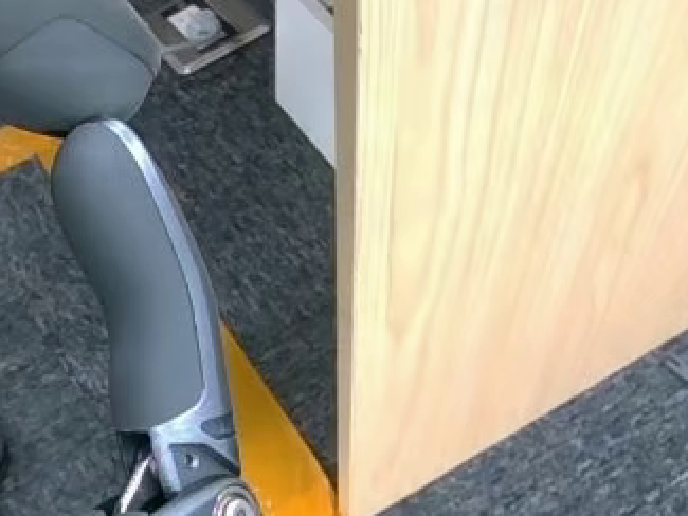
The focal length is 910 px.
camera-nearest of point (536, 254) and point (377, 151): Point (377, 151)
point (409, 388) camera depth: 62.7 cm
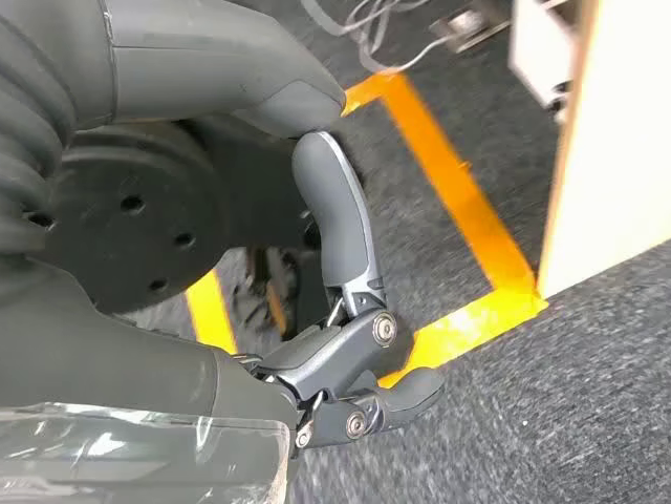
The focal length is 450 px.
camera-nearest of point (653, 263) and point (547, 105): Point (653, 263)
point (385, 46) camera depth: 108.5 cm
